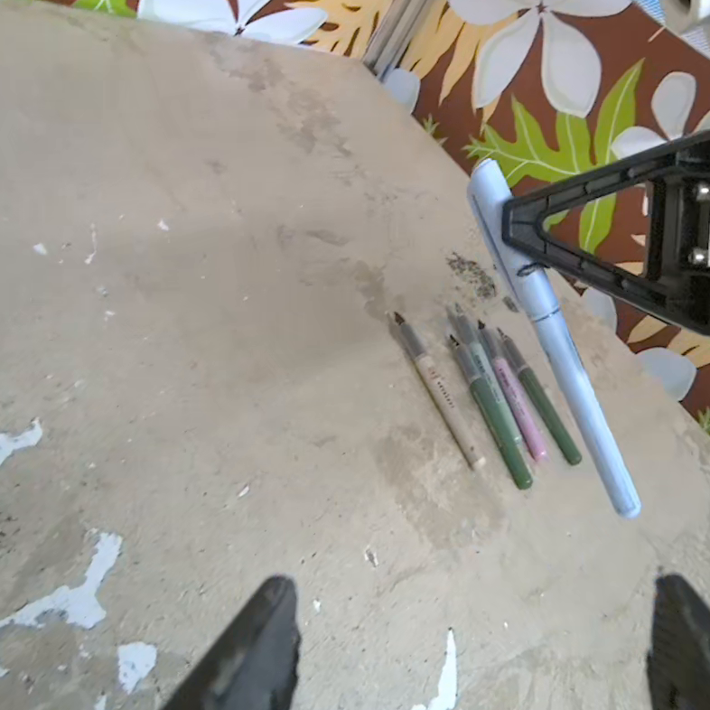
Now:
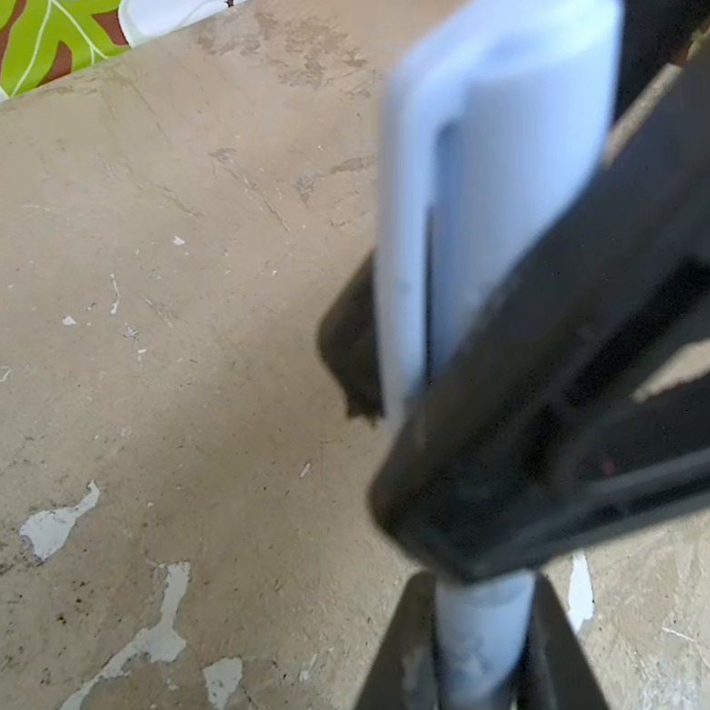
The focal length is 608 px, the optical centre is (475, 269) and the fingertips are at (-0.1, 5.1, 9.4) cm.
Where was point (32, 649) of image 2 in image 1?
out of view
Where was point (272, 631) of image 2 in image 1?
[190, 631]
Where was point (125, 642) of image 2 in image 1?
[43, 593]
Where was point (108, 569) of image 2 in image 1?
[39, 514]
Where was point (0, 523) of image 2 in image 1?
out of view
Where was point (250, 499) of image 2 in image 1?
[189, 498]
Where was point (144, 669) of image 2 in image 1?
[59, 627]
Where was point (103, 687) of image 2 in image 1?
[12, 632]
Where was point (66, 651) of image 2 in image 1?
out of view
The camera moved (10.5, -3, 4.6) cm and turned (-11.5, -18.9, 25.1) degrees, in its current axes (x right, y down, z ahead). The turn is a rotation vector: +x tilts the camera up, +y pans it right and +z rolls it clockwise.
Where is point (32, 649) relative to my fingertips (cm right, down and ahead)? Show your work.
Same point in image 1: out of view, so can't triangulate
Depth by eye ~ 22.2 cm
Right of the camera ~ -16.2 cm
Down from the camera ~ 13.0 cm
Offset = (right, down, depth) - fingertips = (-16.2, 13.0, 22.2) - (-0.1, 5.1, 9.4) = (-16.1, 7.9, 12.8) cm
Between the fingers? no
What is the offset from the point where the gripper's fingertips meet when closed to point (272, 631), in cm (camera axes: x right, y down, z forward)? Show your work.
Same point in image 1: (190, 631)
Lens distortion: small
Corrected for the turn = (190, 631) rotated by (11.5, 18.9, -25.1) degrees = (545, 503)
Disparity in x = 545 - 272 = 273 px
Pixels from centre = 545 - 475 = 70 px
Depth = (focal length * move right - pixels from centre * move ahead) / disparity = (608 * 10.5 - 70 * 4.6) / 273 = (6384 - 322) / 273 = 6062 / 273 = 22.2 cm
Right of the camera ~ -7.4 cm
Down from the camera ~ 12.4 cm
Offset = (right, down, depth) - fingertips = (-7.4, 12.4, 22.2) - (-0.1, 5.1, 9.4) = (-7.3, 7.3, 12.8) cm
Between the fingers? no
